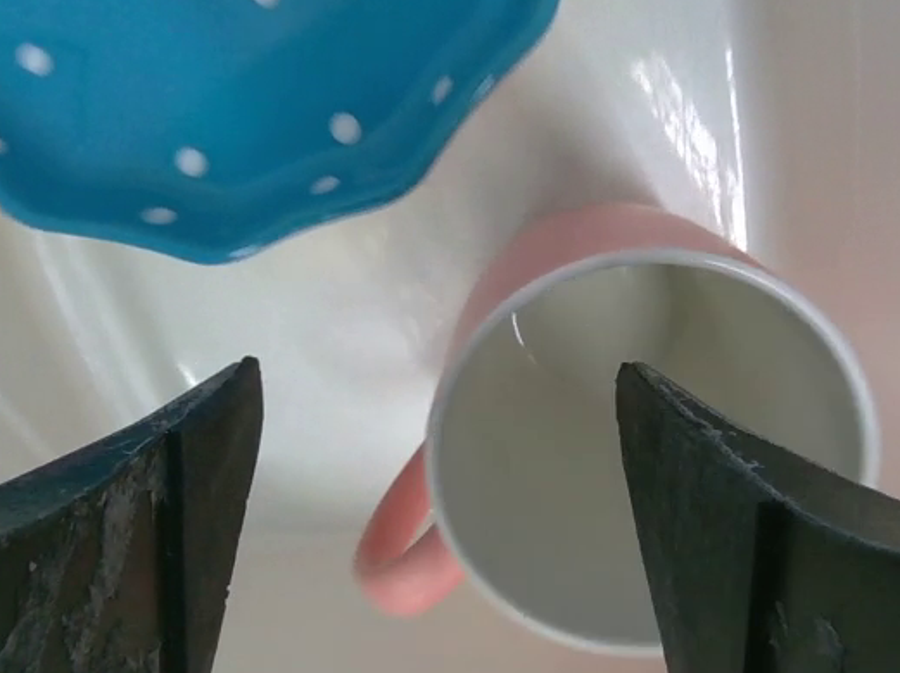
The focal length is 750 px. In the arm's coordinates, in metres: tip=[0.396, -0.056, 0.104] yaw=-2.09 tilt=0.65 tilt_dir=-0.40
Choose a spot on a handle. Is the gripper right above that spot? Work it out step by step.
Handle: at (410, 577)
Spot straight below the gripper: (438, 375)
Offset right in the picture ≈ -0.006 m
Offset up in the picture ≈ -0.047 m
Picture right, in the arm's axes = (cos(yaw), sin(yaw)) = (cos(-2.09), sin(-2.09)) = (-0.496, -0.868)
Picture up, in the arm's axes = (-sin(yaw), cos(yaw)) = (0.868, -0.496)
Move = offset right · picture right + offset up · picture up = -0.006 · (-0.496, -0.868) + (-0.047) · (0.868, -0.496) = (-0.038, 0.029) m
Goal = tip + move = (0.396, -0.056) + (-0.038, 0.029) = (0.358, -0.027) m
Length of the move = √((-0.038)² + 0.029²) = 0.048 m
Lined up (within 0.02 m)? 0.048 ≥ 0.02, so no
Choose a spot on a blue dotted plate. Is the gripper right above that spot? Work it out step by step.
Blue dotted plate: at (190, 38)
Spot straight below the gripper: (438, 375)
Offset right in the picture ≈ -0.070 m
Offset up in the picture ≈ 0.070 m
Picture right, in the arm's axes = (cos(yaw), sin(yaw)) = (cos(-2.09), sin(-2.09)) = (-0.496, -0.868)
Picture up, in the arm's axes = (-sin(yaw), cos(yaw)) = (0.868, -0.496)
Move = offset right · picture right + offset up · picture up = -0.070 · (-0.496, -0.868) + 0.070 · (0.868, -0.496) = (0.095, 0.026) m
Goal = tip + move = (0.396, -0.056) + (0.095, 0.026) = (0.491, -0.030) m
Length of the move = √(0.095² + 0.026²) = 0.098 m
Lined up (within 0.02 m)? 0.098 ≥ 0.02, so no
